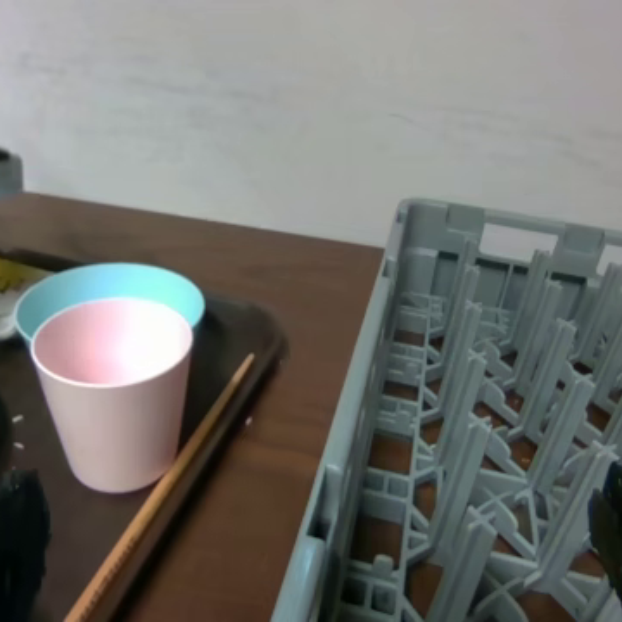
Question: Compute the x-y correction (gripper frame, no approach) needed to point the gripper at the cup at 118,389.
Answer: 83 mm to the left and 59 mm down

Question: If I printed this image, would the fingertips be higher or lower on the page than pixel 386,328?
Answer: lower

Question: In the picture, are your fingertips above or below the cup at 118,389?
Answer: below

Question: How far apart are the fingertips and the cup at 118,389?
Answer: 165 mm

